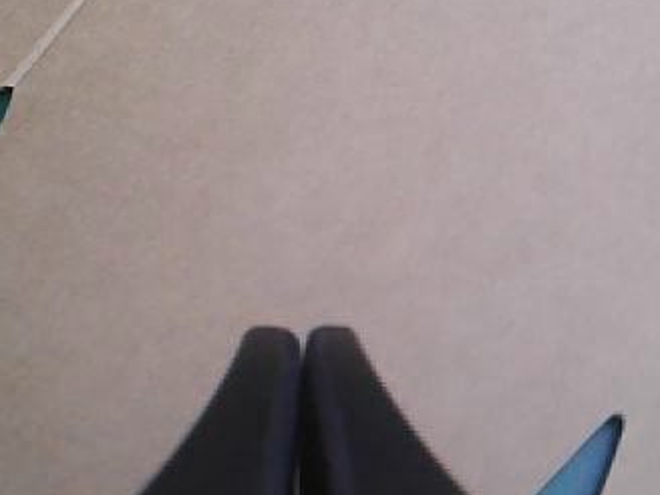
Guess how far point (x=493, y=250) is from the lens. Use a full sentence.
Along the camera's viewing axis, point (x=493, y=250) is 0.257m out.

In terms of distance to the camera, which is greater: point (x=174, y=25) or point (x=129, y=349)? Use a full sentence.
Looking at point (x=174, y=25) and point (x=129, y=349), the one further back is point (x=174, y=25).

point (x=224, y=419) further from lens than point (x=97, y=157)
no

